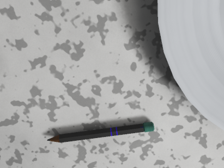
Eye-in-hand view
<question>Distance of point (139, 61) from the lens? Reply in plain English.</question>
<answer>The depth is 17.3 cm.</answer>
<question>Determine whether the pencil at (103, 132) is located at a distance greater than 10 cm from the camera.</question>
<answer>Yes</answer>
<question>What's the camera's distance to point (152, 57)? Reply in plain English.</question>
<answer>Looks like 17.3 cm.</answer>
<question>How far is point (155, 116) from where the picture was taken? Reply in plain English.</question>
<answer>The camera is 19.0 cm from point (155, 116).</answer>
